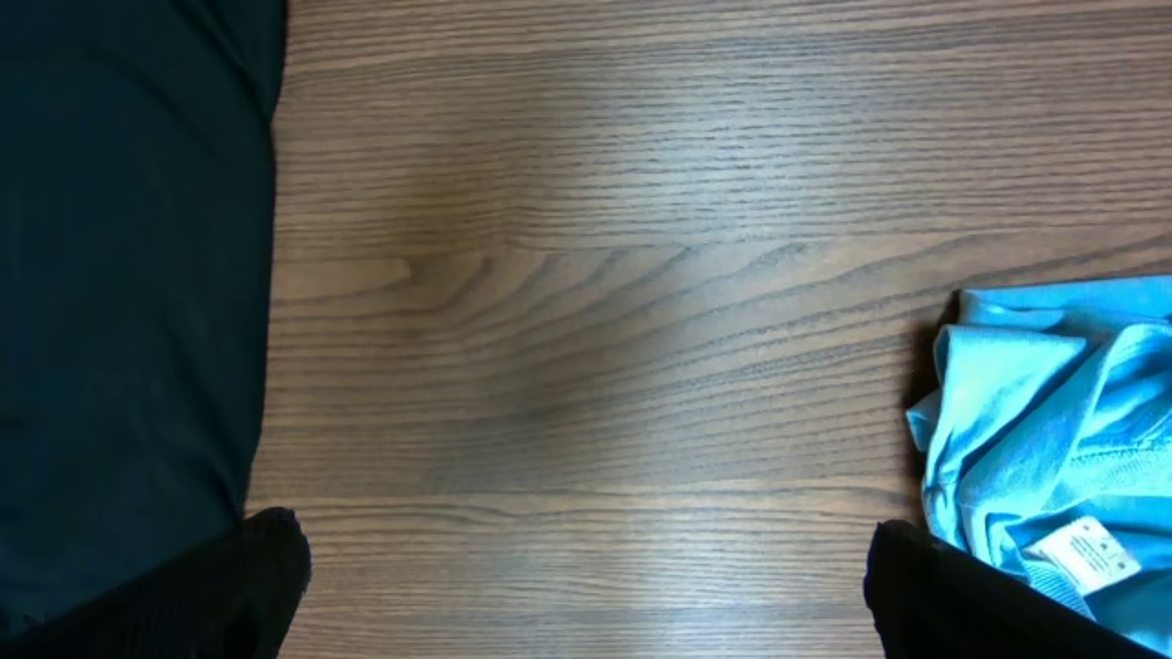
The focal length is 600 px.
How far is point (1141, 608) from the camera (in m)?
0.28
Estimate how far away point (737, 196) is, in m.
0.28
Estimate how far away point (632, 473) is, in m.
0.30
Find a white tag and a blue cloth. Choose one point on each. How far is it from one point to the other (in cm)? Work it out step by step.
White tag: pixel (1081, 548), depth ≈ 28.2 cm
Blue cloth: pixel (1044, 421), depth ≈ 26.2 cm
Difference in the image plane ≈ 7.2 cm
Depth difference = 28.2 - 26.2 = 2.0 cm
Straight-line distance = sqrt(difference in the image plane^2 + depth difference^2) = sqrt(7.2^2 + 2.0^2) = 7.5 cm
